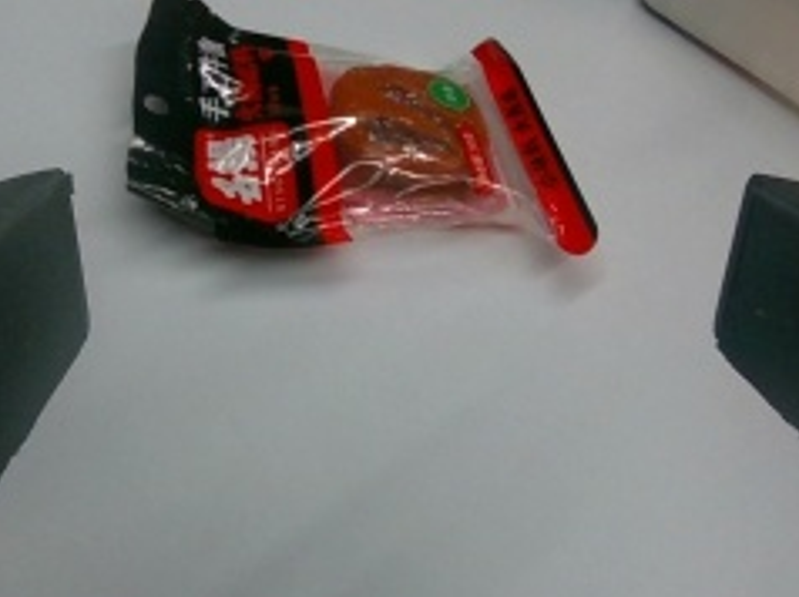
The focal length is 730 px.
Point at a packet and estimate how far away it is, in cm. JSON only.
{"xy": [310, 145], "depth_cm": 24.5}
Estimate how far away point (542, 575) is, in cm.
18.1
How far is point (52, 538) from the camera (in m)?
0.161
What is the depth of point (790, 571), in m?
0.197
